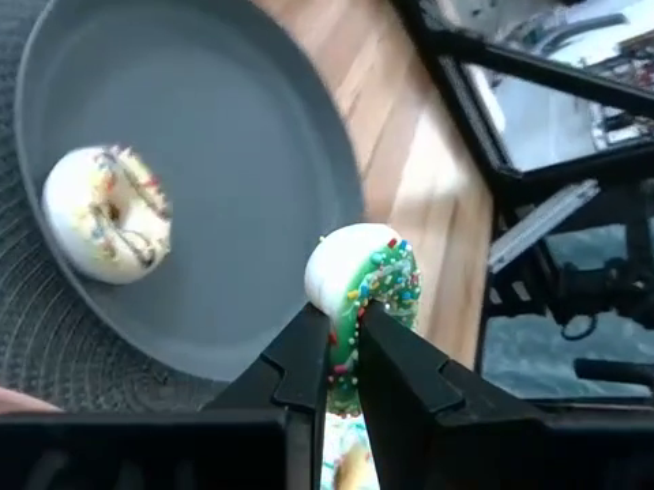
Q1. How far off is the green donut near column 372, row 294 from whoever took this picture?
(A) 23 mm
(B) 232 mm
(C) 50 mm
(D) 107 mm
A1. (D)

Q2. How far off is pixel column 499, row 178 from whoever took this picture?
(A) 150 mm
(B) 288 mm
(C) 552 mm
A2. (C)

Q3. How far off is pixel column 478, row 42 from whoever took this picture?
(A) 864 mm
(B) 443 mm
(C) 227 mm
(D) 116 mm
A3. (B)

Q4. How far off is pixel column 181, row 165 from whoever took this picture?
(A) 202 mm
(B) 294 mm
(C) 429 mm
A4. (A)

